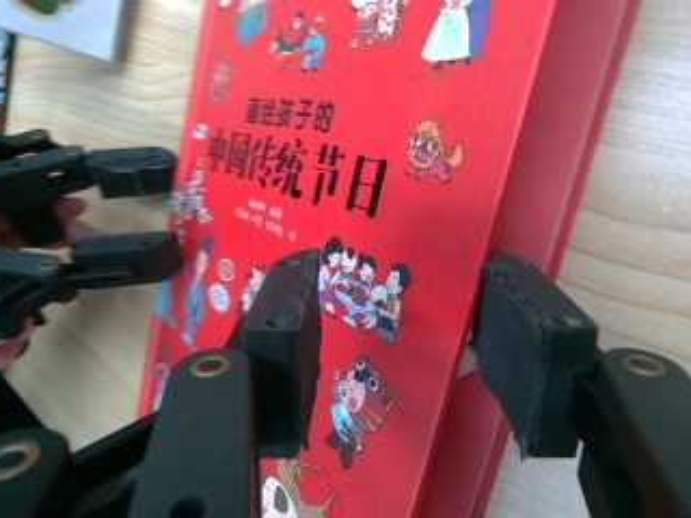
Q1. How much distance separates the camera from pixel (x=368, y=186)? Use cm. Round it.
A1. Looks like 13 centimetres.

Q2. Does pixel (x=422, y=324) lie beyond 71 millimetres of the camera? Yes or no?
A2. yes

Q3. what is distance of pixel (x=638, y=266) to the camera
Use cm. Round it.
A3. The camera is 13 centimetres from pixel (x=638, y=266).

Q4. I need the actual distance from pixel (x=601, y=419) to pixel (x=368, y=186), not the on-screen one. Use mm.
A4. They're about 83 millimetres apart.

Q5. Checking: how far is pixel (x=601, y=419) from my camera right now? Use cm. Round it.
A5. Its depth is about 6 centimetres.

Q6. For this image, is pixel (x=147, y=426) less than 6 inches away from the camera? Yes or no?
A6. yes

